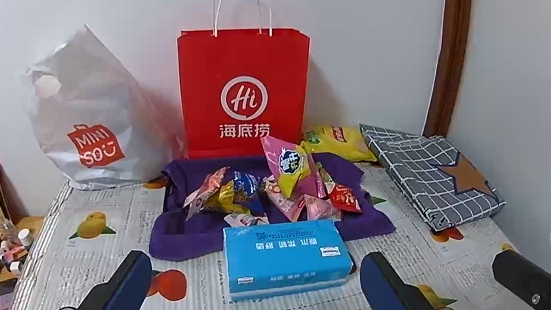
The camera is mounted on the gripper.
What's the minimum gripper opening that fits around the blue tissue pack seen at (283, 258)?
approximately 93 mm
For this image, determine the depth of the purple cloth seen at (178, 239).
approximately 393 mm
